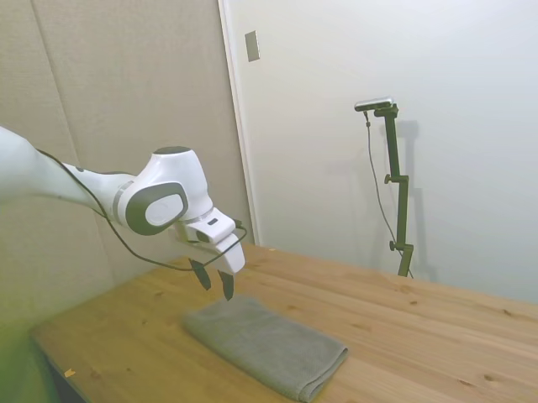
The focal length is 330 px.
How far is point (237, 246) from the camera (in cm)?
64.5
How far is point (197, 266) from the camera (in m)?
0.74
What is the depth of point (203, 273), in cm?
75.9
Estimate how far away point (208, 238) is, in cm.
61.4
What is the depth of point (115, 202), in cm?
55.9
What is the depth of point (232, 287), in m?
0.73
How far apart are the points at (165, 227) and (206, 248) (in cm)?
12.8
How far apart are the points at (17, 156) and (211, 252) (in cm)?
36.1
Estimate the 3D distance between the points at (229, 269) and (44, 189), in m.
0.34
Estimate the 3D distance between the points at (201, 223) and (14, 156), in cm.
31.0
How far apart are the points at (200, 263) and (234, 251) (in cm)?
14.9
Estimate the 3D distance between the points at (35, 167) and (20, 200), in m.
0.05
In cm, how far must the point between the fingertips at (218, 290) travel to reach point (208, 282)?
3.5
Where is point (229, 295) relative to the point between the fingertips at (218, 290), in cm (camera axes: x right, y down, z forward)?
2.9, 0.3, -3.0
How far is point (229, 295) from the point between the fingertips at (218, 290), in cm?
4.2
